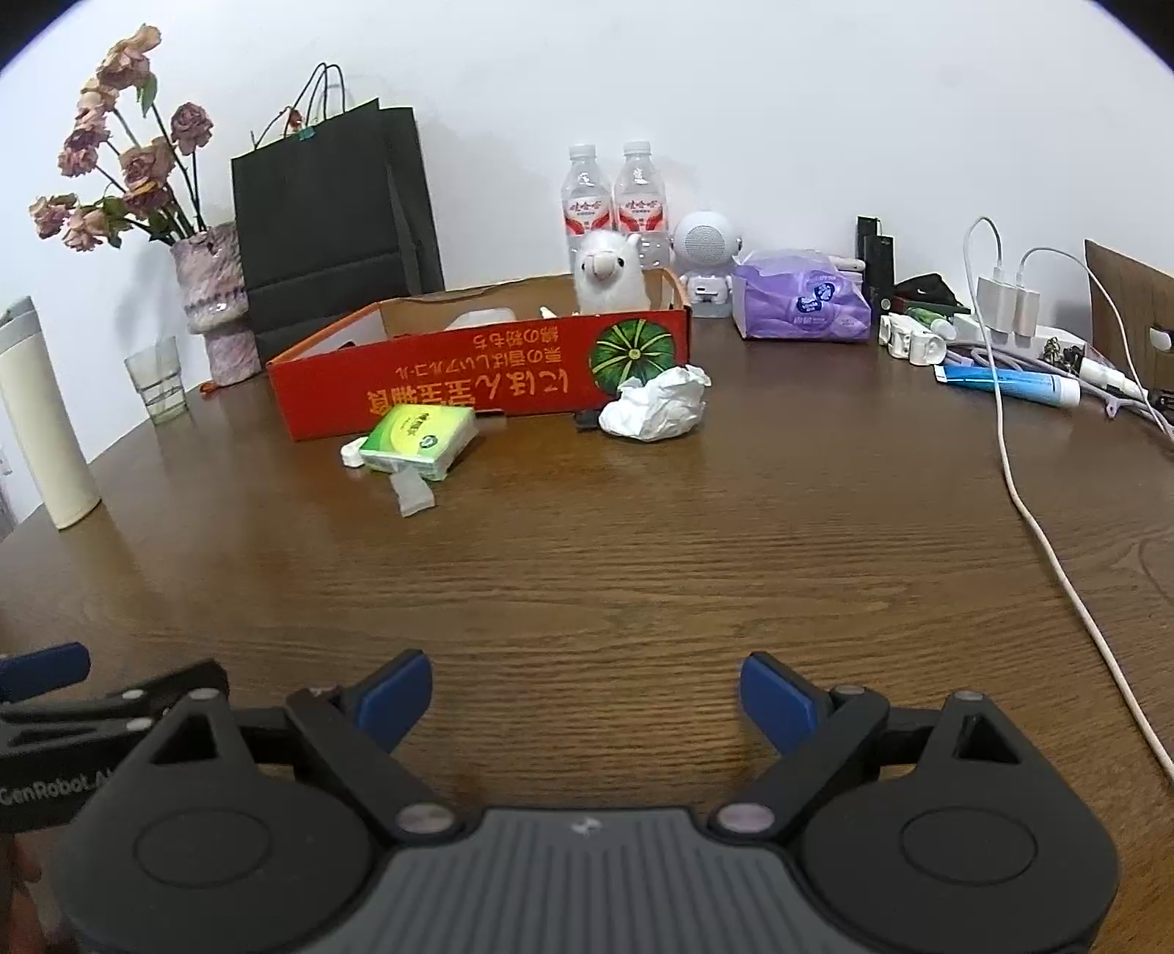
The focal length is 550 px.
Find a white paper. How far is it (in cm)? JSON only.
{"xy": [662, 409], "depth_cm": 31.5}
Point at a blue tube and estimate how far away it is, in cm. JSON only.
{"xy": [1029, 385], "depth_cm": 35.6}
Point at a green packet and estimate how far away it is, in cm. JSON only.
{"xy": [425, 439], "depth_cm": 31.6}
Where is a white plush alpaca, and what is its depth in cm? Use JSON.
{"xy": [609, 279], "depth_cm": 36.0}
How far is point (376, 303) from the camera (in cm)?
54.7
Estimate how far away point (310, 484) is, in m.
0.34
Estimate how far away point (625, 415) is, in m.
0.33
